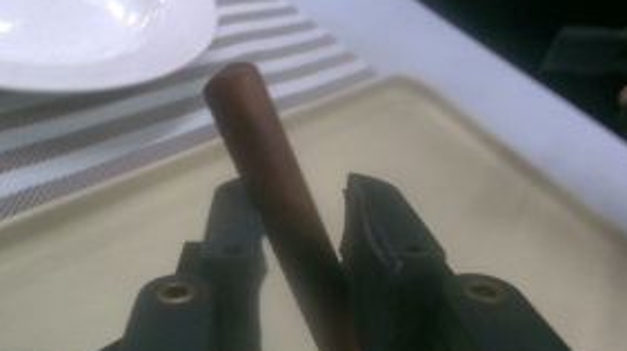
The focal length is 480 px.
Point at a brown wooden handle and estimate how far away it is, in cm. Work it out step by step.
Location: (247, 118)
Endpoints: (285, 273), (334, 252)
Size in pixels = √((334 − 285)² + (273 − 252)²) = 53 px
True size ≈ 1.0 cm
Depth = focal length × true size ÷ size in pixels = 480 × 1.0 ÷ 53 = 9.1 cm
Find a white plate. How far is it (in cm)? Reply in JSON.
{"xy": [45, 5], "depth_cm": 27.7}
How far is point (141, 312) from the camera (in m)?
0.066
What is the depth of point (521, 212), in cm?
31.5
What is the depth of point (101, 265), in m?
0.180
